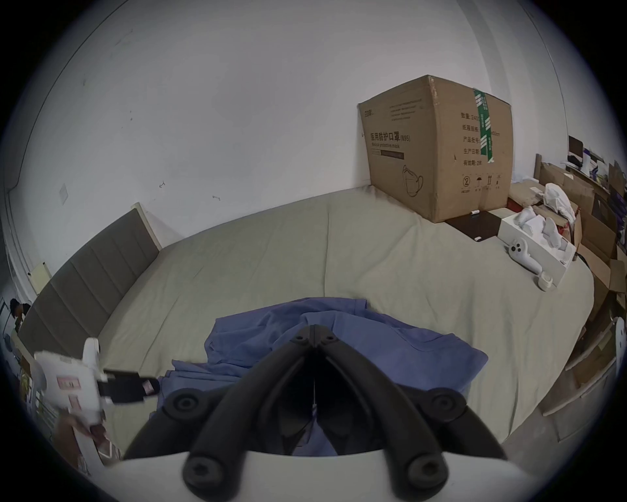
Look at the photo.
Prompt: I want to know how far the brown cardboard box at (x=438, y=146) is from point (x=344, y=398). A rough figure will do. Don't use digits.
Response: six hundred thirty-six millimetres

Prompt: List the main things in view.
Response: bed, headboard, blue cloth, cardboard boxes, white controller, black gripper, wall

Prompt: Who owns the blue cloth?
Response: I can't tell who owns it from a photo.

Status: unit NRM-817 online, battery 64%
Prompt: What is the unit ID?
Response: NRM-817

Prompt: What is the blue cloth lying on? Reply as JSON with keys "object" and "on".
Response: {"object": "blue cloth", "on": "bed"}

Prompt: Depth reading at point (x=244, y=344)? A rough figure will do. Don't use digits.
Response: three hundred fifteen millimetres

